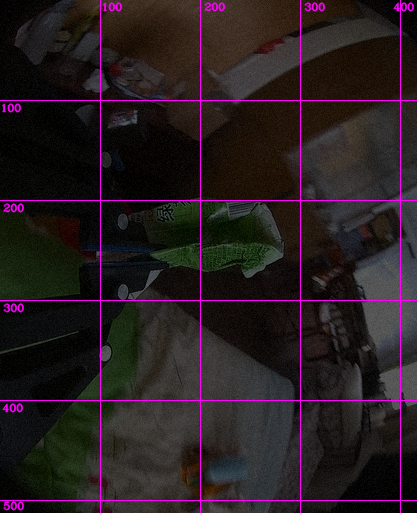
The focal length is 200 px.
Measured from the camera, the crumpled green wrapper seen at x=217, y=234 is 11.4 cm away.
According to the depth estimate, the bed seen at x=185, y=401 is 20.8 cm from the camera.
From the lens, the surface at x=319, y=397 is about 95.3 cm away.
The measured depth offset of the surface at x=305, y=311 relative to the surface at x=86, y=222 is 224.3 cm.
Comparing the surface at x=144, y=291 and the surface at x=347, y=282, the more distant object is the surface at x=347, y=282.
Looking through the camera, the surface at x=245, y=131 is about 66.2 cm away.
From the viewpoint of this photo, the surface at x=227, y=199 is 69.9 cm away.
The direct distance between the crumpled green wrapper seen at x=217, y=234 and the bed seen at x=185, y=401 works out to 22.7 cm.
